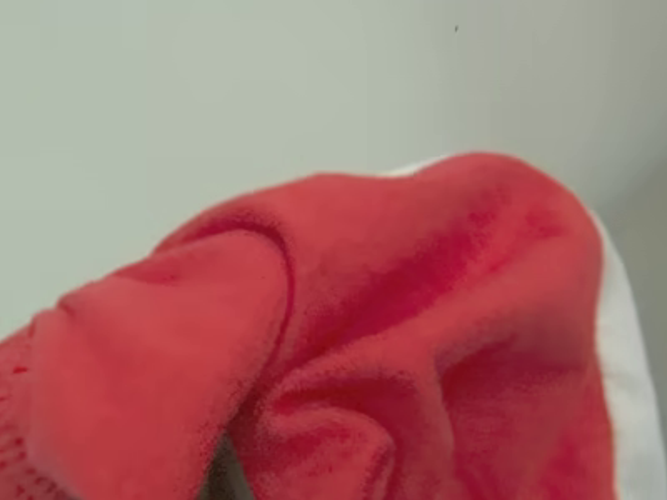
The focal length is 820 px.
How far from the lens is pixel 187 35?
689 millimetres

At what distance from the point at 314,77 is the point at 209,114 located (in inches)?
4.98

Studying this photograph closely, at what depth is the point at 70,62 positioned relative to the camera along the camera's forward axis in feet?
2.014

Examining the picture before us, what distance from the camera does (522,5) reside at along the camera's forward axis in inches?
39.66

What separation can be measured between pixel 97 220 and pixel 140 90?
108mm

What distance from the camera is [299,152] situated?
2.568ft

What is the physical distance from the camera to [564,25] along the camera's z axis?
1068mm

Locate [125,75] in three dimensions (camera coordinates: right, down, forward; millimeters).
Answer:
(-160, -137, 649)

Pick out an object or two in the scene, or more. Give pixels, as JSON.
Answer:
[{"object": "clothing", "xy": [412, 452]}]

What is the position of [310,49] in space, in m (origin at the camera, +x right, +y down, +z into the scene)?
(-0.022, -0.178, 0.787)

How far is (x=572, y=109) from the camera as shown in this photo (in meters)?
1.095

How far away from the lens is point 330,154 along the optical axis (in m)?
0.815

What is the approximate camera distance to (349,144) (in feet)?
2.724
